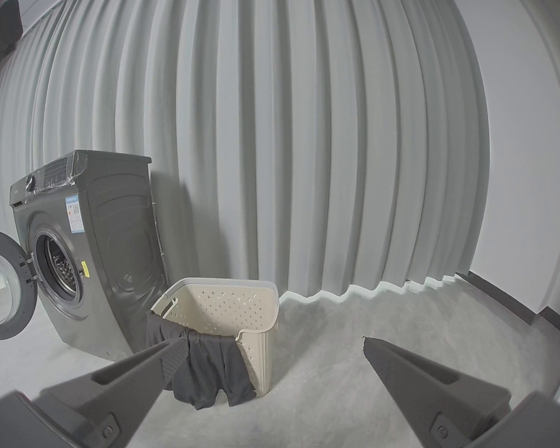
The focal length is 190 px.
Distance of the surface at [182, 232] from the lens? Answer: 102.1 centimeters
Distance of the surface at [135, 161] from the lens? Answer: 64.5 centimeters
Distance of the surface at [262, 299] from the lens? Answer: 66.5 centimeters
Distance of the surface at [288, 262] from the lens? Answer: 109.2 centimeters
Distance of the surface at [276, 385] from the lens? Answer: 55.3 centimeters
Distance of the surface at [99, 199] from the lens? Answer: 45.5 centimeters
I'm wondering how far the surface at [182, 232] is from the surface at [325, 345]. Answer: 98.3 centimeters
